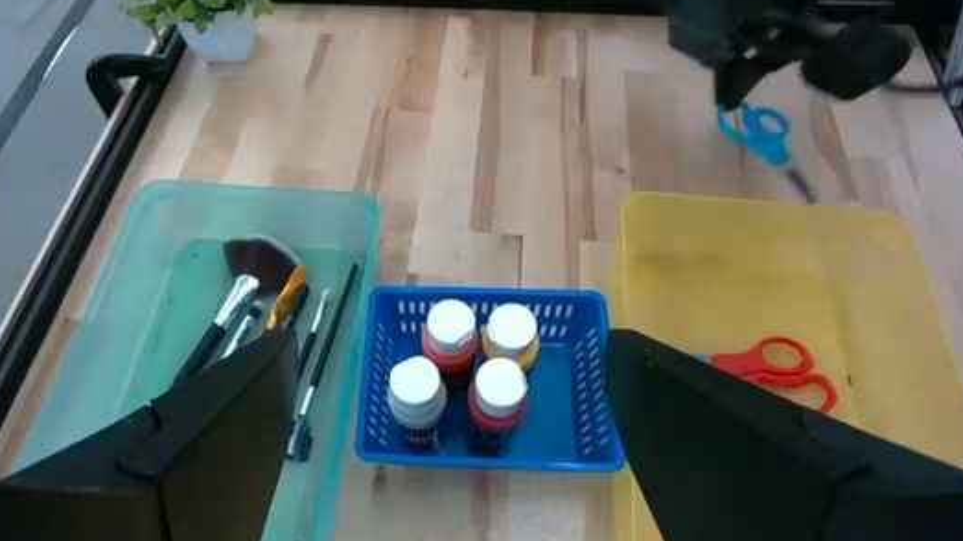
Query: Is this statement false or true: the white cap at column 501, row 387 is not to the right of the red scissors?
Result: True
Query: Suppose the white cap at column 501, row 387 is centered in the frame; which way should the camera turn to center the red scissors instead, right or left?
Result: Right
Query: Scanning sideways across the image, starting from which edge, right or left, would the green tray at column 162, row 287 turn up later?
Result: Right
